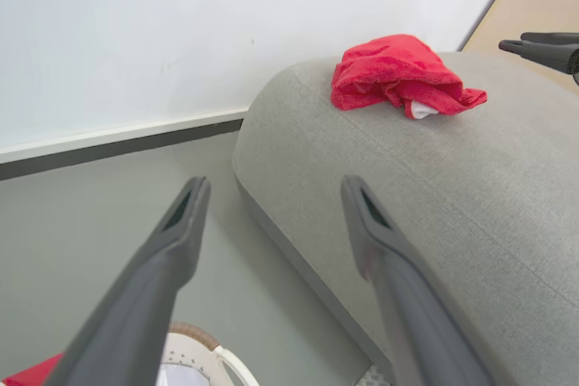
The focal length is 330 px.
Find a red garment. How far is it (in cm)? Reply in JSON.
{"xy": [393, 69], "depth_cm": 39.9}
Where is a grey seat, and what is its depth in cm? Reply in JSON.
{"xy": [473, 185], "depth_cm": 37.8}
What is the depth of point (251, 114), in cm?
55.8
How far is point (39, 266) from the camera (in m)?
0.486
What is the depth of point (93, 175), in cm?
64.2
